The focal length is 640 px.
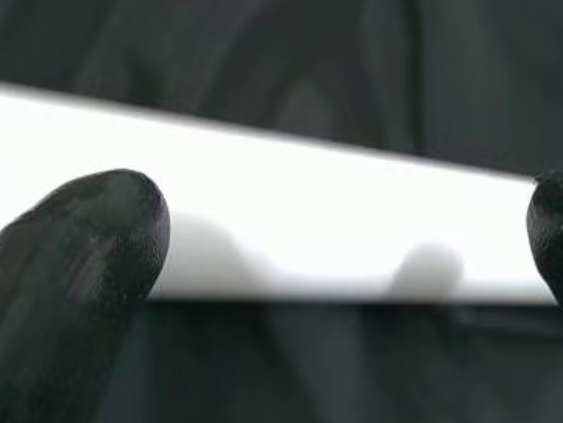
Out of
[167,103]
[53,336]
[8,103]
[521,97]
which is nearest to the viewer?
[53,336]

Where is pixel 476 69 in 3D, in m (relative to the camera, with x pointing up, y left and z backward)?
(0.050, -0.068, -0.216)

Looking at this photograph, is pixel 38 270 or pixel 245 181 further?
pixel 245 181

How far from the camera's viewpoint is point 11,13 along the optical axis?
0.151m

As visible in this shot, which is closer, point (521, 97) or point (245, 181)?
point (245, 181)

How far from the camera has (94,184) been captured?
0.086 metres

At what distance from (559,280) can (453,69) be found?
0.441 ft

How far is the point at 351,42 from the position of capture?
0.195 m

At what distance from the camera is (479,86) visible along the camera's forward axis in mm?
213

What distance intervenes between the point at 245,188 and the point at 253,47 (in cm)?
6.4

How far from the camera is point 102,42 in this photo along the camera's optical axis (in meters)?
0.159

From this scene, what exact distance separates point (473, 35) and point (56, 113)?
160 mm

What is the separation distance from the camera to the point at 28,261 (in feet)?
0.227

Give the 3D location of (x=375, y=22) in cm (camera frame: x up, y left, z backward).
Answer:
(6.2, -3.1, -20.5)

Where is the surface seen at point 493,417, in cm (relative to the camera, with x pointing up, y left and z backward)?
(-4.7, -4.9, -14.9)

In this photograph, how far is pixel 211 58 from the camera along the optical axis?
0.172m

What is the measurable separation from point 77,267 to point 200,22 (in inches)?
4.76

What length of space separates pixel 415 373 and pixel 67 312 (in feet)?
0.323

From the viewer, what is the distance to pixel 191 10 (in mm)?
177

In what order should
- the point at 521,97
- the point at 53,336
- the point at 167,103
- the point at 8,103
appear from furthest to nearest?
the point at 521,97 → the point at 167,103 → the point at 8,103 → the point at 53,336

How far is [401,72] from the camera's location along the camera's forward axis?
198mm
